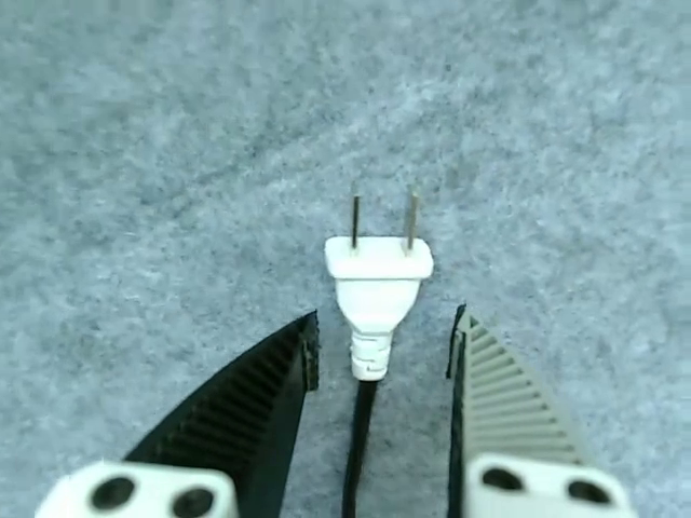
Q1. If I'm looking through this camera, how far away is the white two-prong plug at (377, 276) (centimetres)?
A1. 11.0 cm

Q2. How far does the point at (240, 334) lie from the point of view of this shot (centimetres)?
A2. 12.8 cm

Q3. How far is the white two-prong plug at (377, 276) located from the point at (361, 49) (centimetres)?
A3. 4.8 cm

Q4. What's the camera depth reading for the point at (358, 243) (centimetres)?
A4. 11.4 cm

Q5. Find the distance between the point at (297, 376) and the camera. Measure in centimetres.
A5. 11.1 cm

